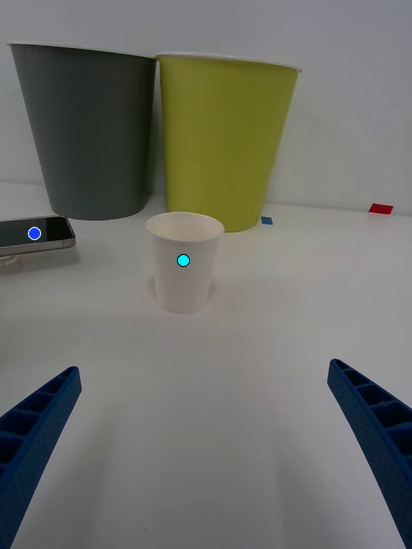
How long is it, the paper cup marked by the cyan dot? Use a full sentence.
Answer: In real life, the paper cup marked by the cyan dot is about 0.101 m long.
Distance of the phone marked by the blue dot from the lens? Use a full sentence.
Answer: The depth of the phone marked by the blue dot is 0.377 m.
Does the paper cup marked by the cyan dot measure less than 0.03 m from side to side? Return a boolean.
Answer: false
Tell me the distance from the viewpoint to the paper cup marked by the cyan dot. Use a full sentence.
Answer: In this image, the depth of the paper cup marked by the cyan dot is roughly 0.291 m.
